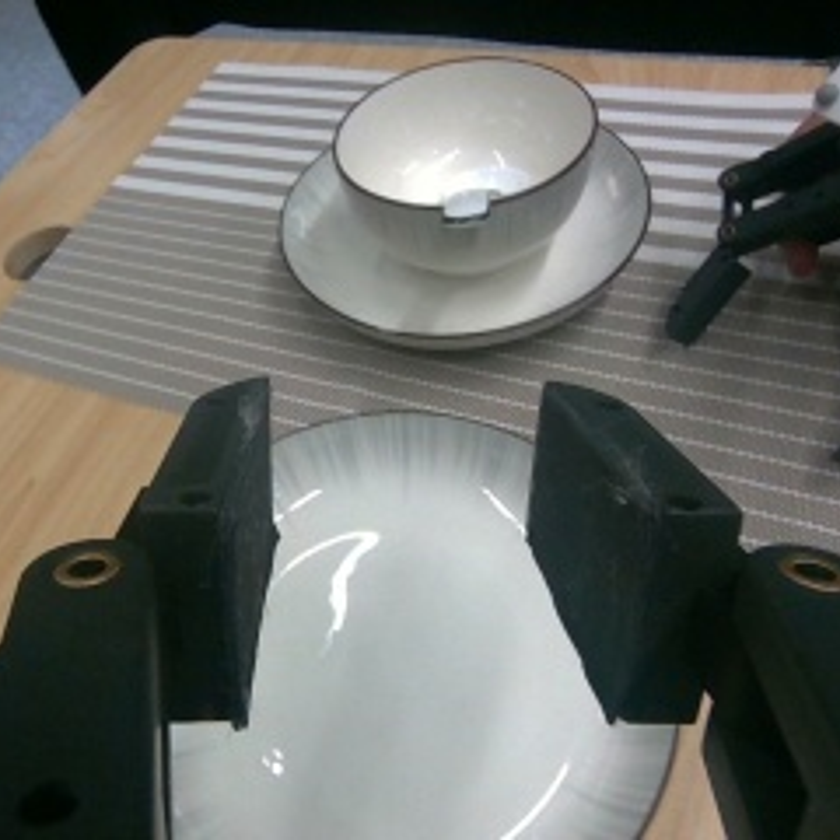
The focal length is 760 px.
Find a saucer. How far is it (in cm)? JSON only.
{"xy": [575, 285], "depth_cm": 35.3}
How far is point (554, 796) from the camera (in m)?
0.23
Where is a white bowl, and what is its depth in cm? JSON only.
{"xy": [467, 159], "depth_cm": 38.0}
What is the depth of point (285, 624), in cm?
28.0
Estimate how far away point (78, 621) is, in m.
0.06
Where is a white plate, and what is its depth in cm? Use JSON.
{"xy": [418, 645], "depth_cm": 26.8}
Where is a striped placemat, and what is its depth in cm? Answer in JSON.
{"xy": [173, 285], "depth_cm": 42.4}
